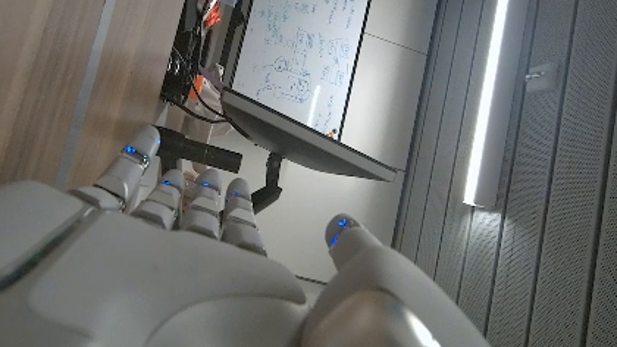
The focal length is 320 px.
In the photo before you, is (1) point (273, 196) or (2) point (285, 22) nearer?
(1) point (273, 196)

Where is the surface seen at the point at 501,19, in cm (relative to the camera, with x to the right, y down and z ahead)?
(100.6, -76.4, 185.8)

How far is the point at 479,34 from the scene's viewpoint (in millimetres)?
2173

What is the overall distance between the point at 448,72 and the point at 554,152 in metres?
0.97

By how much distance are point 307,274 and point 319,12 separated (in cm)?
166.8

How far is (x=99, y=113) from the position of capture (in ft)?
0.86

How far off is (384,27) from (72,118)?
8.726ft

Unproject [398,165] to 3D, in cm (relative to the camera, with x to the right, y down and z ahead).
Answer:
(64.8, -6.6, 255.6)

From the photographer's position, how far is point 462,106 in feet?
7.14

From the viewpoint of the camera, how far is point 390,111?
8.366 feet

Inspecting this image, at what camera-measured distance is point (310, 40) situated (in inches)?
83.19

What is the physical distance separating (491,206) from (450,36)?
1243 mm

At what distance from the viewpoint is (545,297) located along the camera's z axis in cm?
149.8

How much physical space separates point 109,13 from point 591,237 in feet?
5.54

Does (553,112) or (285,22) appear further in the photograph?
(285,22)

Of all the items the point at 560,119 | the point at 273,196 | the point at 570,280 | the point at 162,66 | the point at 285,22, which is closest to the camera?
the point at 162,66

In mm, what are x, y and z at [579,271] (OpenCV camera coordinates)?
(994, 330, 1407)

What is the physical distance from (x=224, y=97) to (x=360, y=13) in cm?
195.2

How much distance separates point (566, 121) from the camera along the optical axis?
61.38 inches

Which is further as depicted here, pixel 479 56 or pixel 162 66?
pixel 479 56

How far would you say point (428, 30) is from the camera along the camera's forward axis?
2.67 meters

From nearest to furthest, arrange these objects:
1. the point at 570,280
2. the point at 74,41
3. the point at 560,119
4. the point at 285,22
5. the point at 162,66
the point at 74,41
the point at 162,66
the point at 570,280
the point at 560,119
the point at 285,22

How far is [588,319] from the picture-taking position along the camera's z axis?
1350 millimetres
